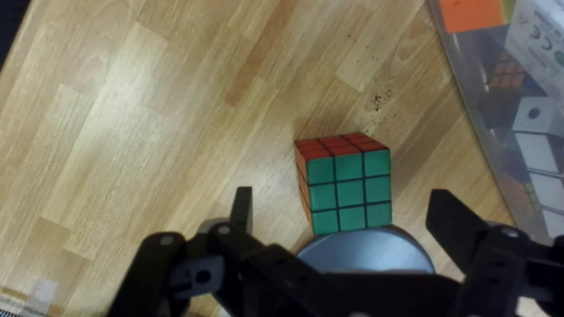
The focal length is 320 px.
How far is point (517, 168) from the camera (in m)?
0.235
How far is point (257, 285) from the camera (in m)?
0.092
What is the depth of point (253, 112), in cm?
24.6
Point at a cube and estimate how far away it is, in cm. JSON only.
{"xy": [343, 168], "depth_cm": 20.6}
